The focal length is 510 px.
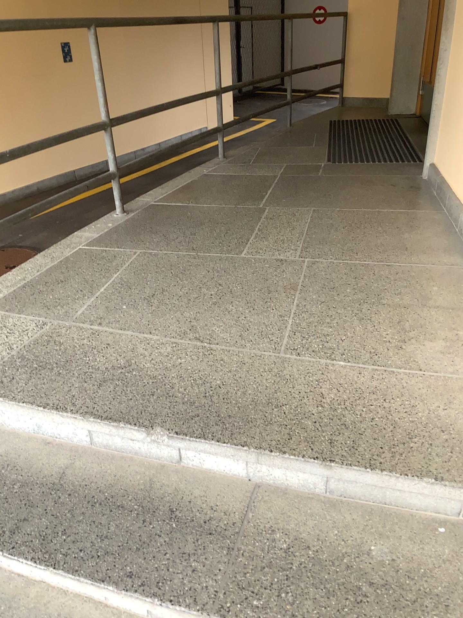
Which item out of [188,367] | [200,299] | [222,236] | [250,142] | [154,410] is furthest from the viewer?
[250,142]

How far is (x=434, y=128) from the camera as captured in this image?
9.80 feet

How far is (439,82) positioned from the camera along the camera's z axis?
288 cm

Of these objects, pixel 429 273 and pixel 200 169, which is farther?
pixel 200 169

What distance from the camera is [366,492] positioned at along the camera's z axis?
4.00ft

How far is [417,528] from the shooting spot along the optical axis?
46.0 inches

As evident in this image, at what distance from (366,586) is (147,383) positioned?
740mm

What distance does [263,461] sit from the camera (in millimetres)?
1250

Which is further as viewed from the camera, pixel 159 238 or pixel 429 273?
pixel 159 238

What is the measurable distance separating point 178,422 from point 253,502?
0.27 metres

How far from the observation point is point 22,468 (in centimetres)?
139

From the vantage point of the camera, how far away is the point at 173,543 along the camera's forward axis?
116cm

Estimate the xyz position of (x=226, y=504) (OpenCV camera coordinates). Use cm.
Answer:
(-1, 49, 125)

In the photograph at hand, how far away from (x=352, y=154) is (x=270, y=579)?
3.29m

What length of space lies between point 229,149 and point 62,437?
2982mm

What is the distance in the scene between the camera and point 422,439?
1210 millimetres

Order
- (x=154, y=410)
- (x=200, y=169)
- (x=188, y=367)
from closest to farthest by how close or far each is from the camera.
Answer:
1. (x=154, y=410)
2. (x=188, y=367)
3. (x=200, y=169)

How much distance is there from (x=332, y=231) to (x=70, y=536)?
1.75 meters

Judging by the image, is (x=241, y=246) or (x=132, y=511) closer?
(x=132, y=511)

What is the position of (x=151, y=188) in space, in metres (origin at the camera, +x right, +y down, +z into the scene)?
(-0.48, -0.70, 3.15)

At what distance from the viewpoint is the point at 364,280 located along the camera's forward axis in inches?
77.4

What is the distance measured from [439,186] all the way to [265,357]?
1913 mm

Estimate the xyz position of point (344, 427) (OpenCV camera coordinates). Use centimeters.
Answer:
(28, 31, 126)
